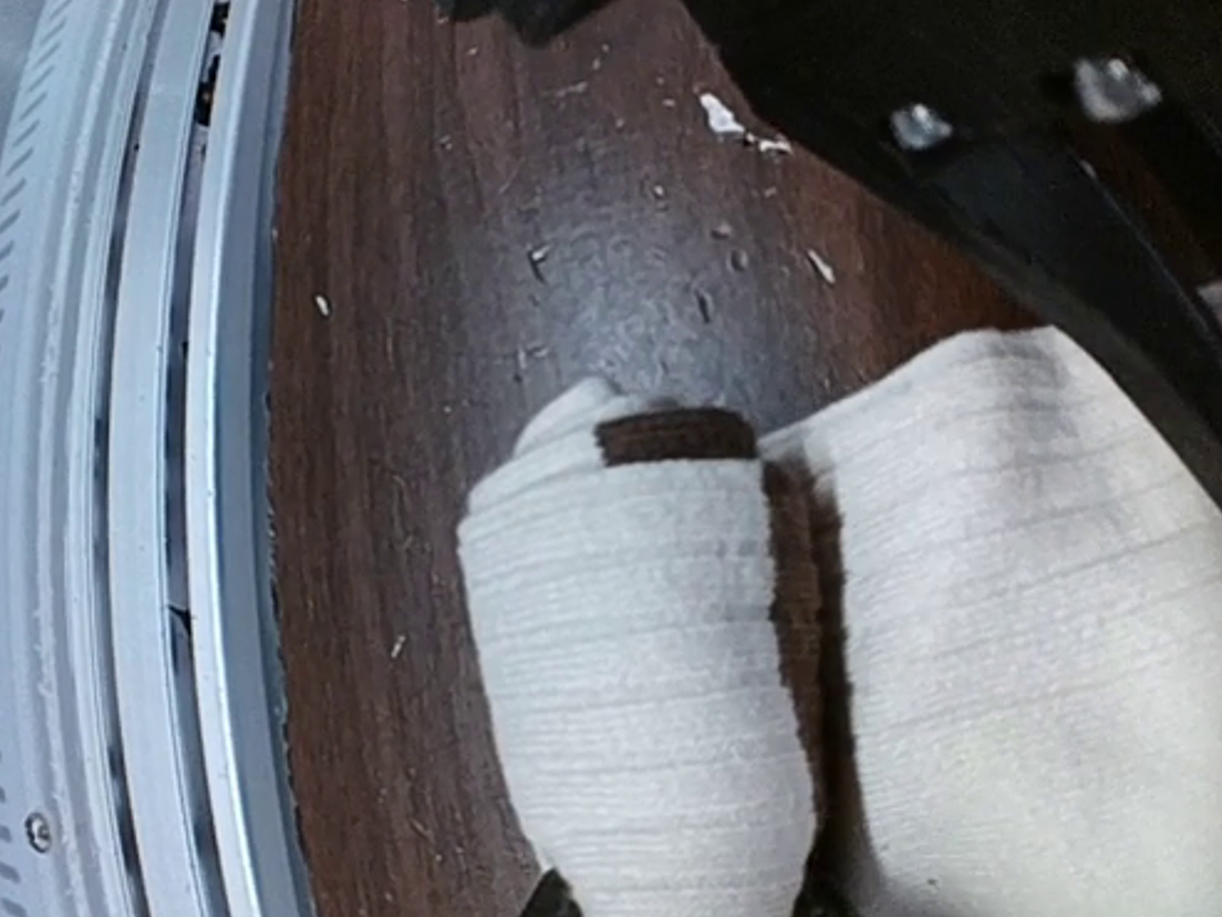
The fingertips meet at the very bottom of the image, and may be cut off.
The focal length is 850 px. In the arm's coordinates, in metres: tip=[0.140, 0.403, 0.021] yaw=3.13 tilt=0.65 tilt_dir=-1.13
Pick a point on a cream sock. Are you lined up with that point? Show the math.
Cream sock: at (640, 685)
Where the gripper would land if it went straight down: (689, 906)
Gap right in the image ≈ 0.002 m
Gap up in the image ≈ 0.030 m
Image right, in the arm's axes = (cos(yaw), sin(yaw)) = (cos(3.13), sin(3.13)) = (-1.000, 0.012)
Image up, in the arm's axes = (-sin(yaw), cos(yaw)) = (-0.012, -1.000)
Move = gap right · image right + gap up · image up = 0.002 · (-1.000, 0.012) + 0.030 · (-0.012, -1.000) = (-0.002, -0.030) m
Goal = tip + move = (0.140, 0.403) + (-0.002, -0.030) = (0.138, 0.373) m
Distance to move = √((-0.002)² + (-0.030)²) = 0.030 m
Lined up (within 0.02 m)? 0.030 ≥ 0.02, so no
